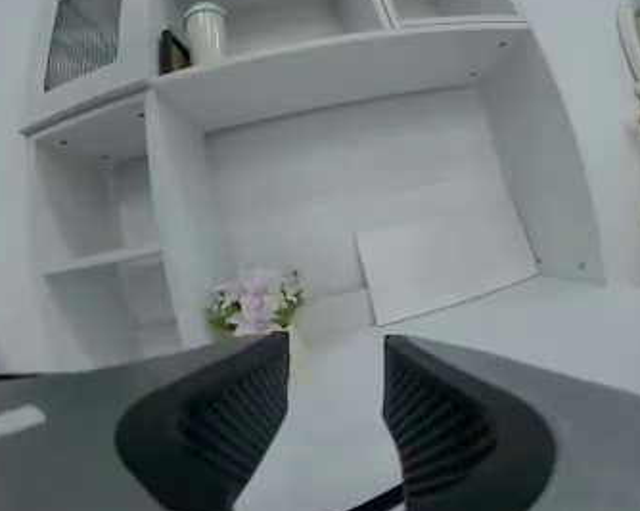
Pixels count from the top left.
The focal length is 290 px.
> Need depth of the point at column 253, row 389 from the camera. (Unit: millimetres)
approx. 101 millimetres
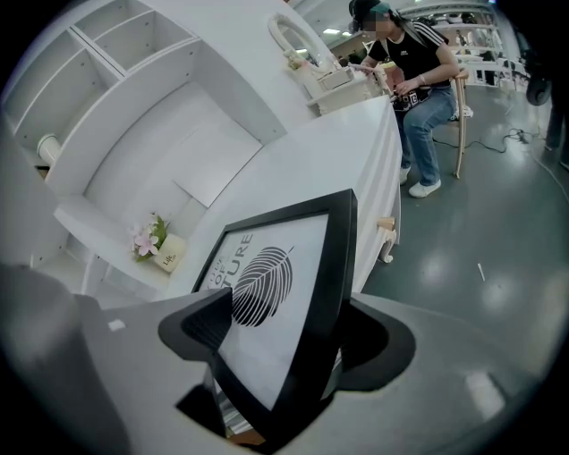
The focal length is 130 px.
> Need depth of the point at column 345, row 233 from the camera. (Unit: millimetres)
approx. 92 millimetres
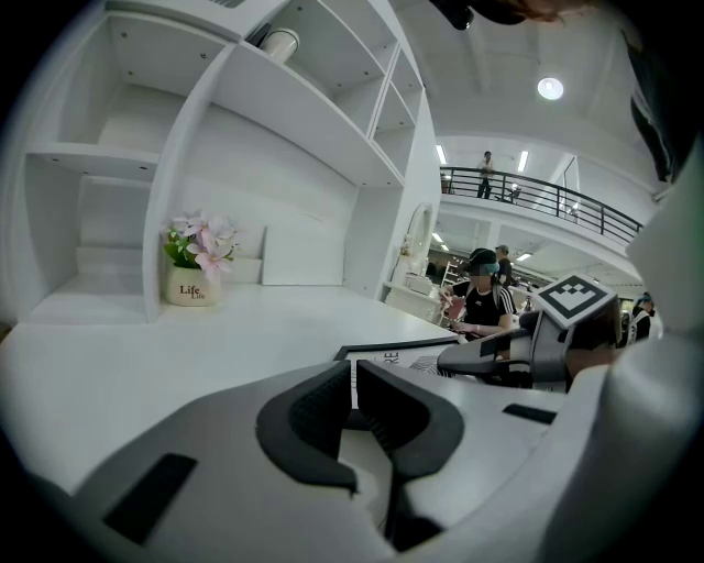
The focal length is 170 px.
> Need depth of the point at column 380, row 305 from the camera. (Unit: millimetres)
approx. 654 millimetres
